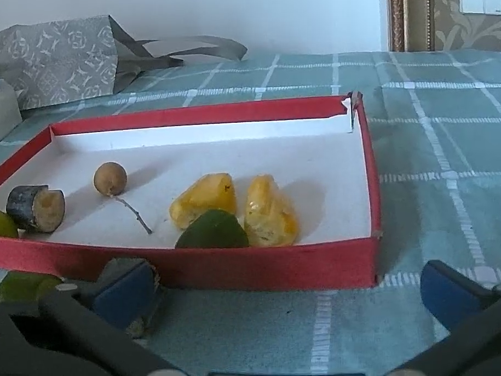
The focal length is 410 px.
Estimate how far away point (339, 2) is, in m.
0.766
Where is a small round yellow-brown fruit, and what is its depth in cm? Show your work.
Pixel: (111, 178)
Edge pixels: (110, 161), (110, 196)
Span in pixels = 196 - 161 = 35 px
Actual span ≈ 2.7 cm
Depth = focal length · actual span / span in pixels = 410 · 2.7 / 35 = 31.6 cm
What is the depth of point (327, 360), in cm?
16.9
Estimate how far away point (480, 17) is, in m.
0.659
